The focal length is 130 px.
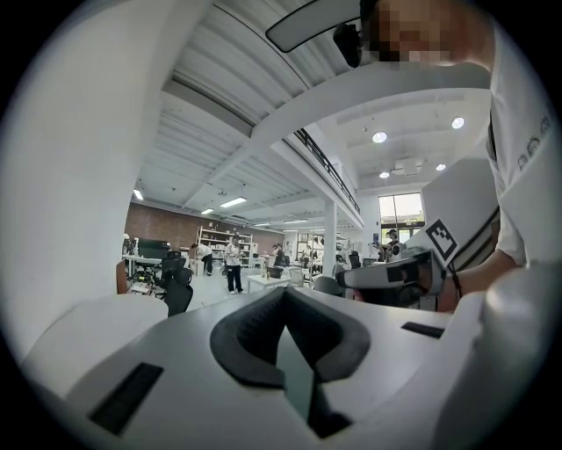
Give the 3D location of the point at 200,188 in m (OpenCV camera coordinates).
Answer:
(-2.131, -0.959, 3.172)

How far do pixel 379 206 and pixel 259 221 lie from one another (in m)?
6.754

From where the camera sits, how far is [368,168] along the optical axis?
609.5 cm

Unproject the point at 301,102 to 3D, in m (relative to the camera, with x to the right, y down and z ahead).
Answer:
(0.206, -1.182, 1.007)

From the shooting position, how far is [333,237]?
3027mm

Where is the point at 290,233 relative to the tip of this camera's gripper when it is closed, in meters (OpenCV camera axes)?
(0.388, 0.312, 5.202)

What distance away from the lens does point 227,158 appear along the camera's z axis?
6.989 feet

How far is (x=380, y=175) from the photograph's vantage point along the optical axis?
18.578 ft

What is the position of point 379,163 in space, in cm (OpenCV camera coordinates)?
(511.4, -311.5, 553.9)

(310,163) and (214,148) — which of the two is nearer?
(214,148)

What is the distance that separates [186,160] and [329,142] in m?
4.419

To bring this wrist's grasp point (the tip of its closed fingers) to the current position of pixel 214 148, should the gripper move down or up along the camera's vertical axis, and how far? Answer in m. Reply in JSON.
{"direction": "up", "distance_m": 1.303}

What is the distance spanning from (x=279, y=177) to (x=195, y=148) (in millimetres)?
1713

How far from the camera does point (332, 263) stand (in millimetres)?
2938

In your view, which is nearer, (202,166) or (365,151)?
(202,166)

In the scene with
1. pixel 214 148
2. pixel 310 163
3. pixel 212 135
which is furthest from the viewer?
pixel 310 163

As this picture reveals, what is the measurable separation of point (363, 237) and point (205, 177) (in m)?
7.809

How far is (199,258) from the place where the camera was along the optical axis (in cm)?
458.8

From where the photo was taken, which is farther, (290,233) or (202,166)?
(290,233)

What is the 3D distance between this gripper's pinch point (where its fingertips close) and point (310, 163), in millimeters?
2443

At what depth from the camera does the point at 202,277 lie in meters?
4.275

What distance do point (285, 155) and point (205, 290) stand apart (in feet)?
12.499

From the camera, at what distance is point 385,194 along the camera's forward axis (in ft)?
21.440

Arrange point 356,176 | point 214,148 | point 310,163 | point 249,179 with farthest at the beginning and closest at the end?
point 356,176, point 249,179, point 310,163, point 214,148

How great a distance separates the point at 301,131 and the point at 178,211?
16.546 ft

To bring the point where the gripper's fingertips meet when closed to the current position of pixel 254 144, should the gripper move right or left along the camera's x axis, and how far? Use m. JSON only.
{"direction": "left", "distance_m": 0.333}

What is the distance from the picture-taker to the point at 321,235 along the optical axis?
12.549ft
